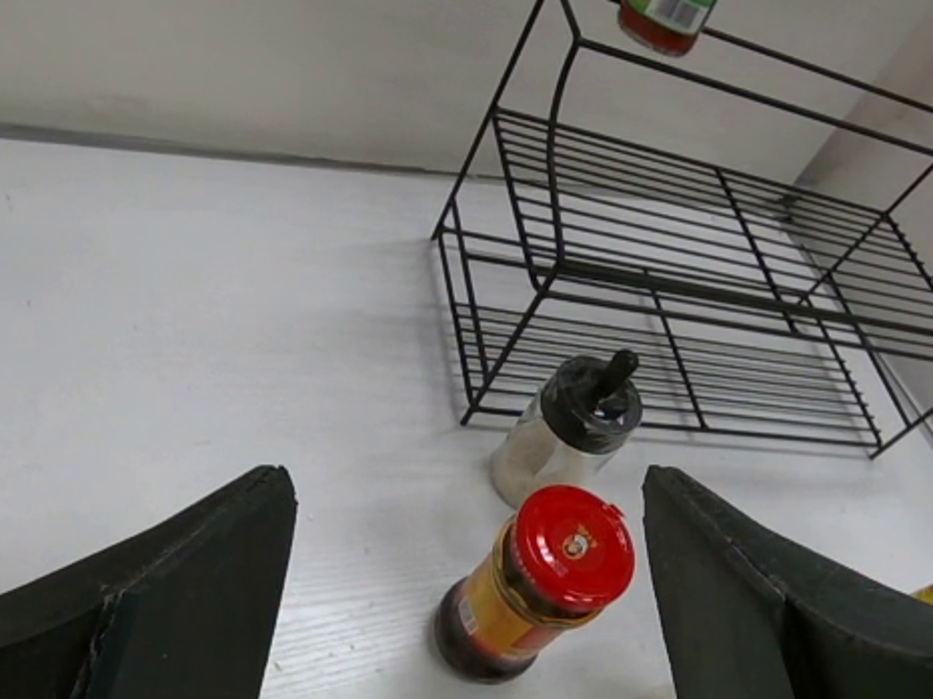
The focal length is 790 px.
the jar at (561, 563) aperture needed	56 mm
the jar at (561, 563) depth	372 mm
